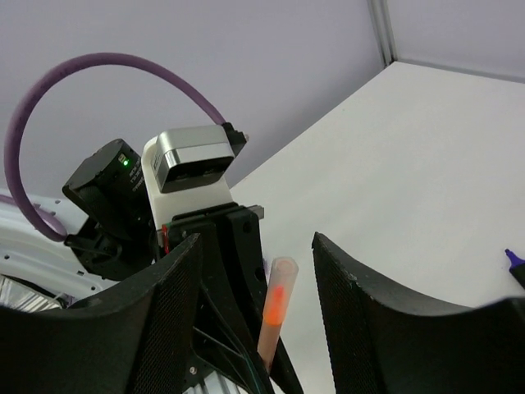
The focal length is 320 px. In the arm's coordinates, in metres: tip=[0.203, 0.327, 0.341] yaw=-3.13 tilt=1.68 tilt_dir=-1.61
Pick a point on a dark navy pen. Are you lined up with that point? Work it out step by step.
Dark navy pen: at (517, 268)
Going straight down, the gripper lands: below the picture
Offset right in the picture ≈ 0.189 m
Offset up in the picture ≈ 0.123 m
Picture right, in the arm's axes = (cos(yaw), sin(yaw)) = (cos(-3.13), sin(-3.13)) = (-1.000, -0.012)
Picture up, in the arm's axes = (-sin(yaw), cos(yaw)) = (0.012, -1.000)
Move = offset right · picture right + offset up · picture up = 0.189 · (-1.000, -0.012) + 0.123 · (0.012, -1.000) = (-0.188, -0.125) m
Target = tip + move = (0.203, 0.327) + (-0.188, -0.125) = (0.015, 0.202) m
Distance to move = √((-0.188)² + (-0.125)²) = 0.226 m
Lined up (within 0.02 m)? 0.226 ≥ 0.02, so no
